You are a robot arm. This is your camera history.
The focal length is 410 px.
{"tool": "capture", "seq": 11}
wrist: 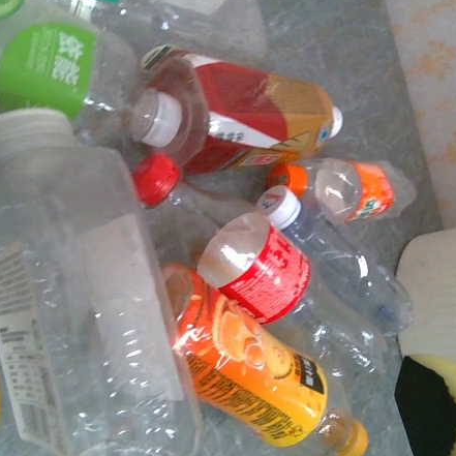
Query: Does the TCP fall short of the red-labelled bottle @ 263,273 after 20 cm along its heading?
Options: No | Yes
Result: No
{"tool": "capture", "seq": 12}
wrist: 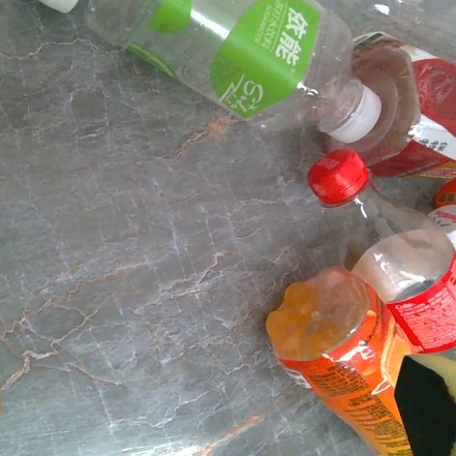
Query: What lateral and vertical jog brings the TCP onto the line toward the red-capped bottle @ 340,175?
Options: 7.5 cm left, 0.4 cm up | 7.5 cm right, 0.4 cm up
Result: 7.5 cm right, 0.4 cm up
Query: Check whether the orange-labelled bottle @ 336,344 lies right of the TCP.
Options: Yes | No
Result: Yes
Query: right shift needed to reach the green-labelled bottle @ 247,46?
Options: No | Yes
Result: Yes
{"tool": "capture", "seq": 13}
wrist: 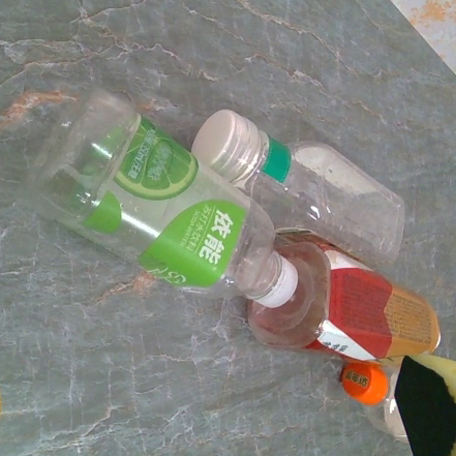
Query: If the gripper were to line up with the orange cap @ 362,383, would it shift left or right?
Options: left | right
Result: right
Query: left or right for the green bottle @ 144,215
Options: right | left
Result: left
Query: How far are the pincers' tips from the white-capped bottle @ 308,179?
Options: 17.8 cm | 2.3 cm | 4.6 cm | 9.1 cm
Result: 17.8 cm
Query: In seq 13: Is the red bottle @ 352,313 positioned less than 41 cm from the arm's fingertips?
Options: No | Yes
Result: Yes
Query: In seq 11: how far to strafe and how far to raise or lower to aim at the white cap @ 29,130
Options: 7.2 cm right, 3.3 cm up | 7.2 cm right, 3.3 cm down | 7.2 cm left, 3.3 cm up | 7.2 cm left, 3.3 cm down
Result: 7.2 cm left, 3.3 cm up
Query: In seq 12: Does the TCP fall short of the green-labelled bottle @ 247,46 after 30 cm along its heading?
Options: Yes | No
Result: No
